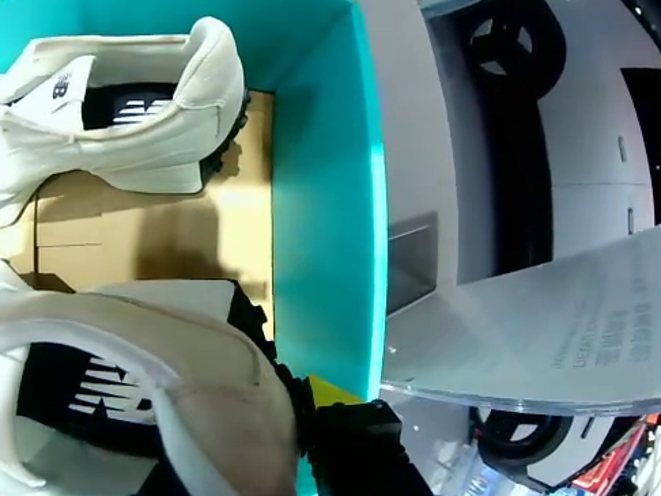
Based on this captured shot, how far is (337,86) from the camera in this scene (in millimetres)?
150

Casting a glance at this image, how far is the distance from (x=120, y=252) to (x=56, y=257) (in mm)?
60

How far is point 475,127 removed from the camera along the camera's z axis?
1.64m

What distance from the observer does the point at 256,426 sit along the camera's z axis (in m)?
0.06

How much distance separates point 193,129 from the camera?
0.426ft

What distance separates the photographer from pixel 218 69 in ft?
0.35

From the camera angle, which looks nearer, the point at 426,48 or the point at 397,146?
the point at 397,146

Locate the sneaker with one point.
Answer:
(104, 397)

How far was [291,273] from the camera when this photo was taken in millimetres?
208

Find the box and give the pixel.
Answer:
(340, 151)

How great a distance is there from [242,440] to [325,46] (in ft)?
0.68

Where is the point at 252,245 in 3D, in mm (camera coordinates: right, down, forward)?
(-65, -3, 235)

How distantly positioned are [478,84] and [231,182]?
7.503 feet

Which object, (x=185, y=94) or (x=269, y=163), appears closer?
(x=185, y=94)

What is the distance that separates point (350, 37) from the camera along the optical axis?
0.14 m

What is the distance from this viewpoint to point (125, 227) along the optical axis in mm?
182

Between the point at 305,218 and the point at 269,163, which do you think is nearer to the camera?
the point at 305,218

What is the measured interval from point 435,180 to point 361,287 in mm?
287

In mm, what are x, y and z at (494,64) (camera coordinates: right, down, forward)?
(1370, -1498, 1696)
